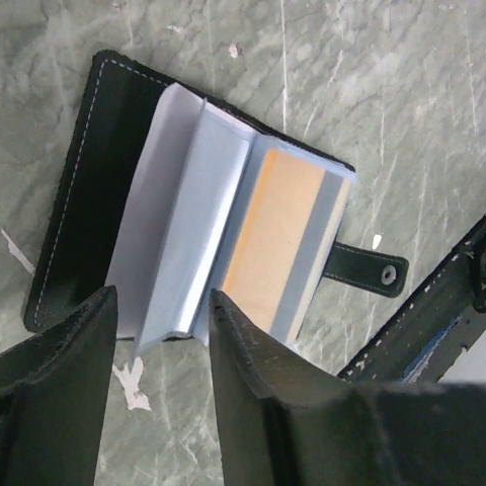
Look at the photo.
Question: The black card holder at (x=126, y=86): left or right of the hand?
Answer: left

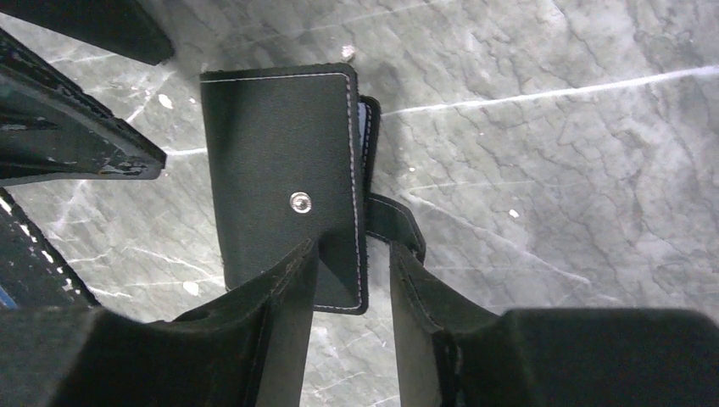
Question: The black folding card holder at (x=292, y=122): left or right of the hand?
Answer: left

